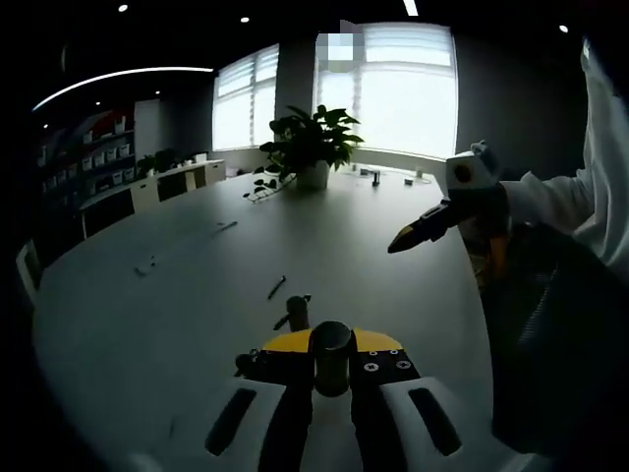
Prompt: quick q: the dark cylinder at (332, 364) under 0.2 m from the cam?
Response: yes

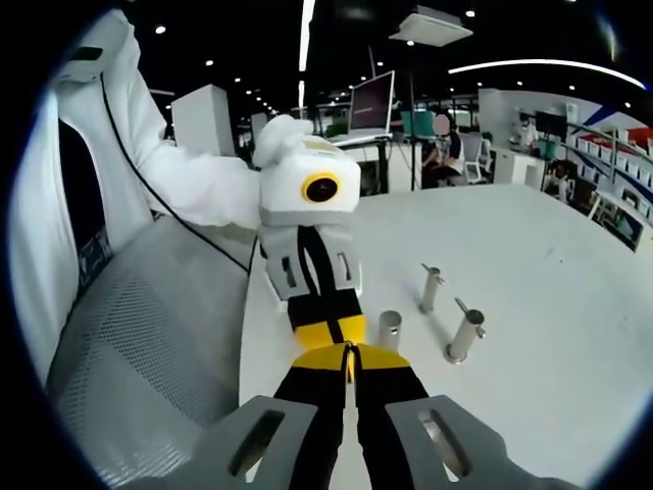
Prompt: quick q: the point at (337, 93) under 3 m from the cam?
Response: no

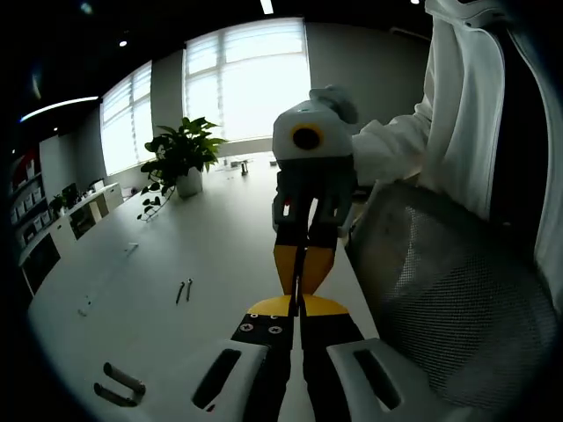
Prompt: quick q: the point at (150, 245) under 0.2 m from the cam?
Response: no

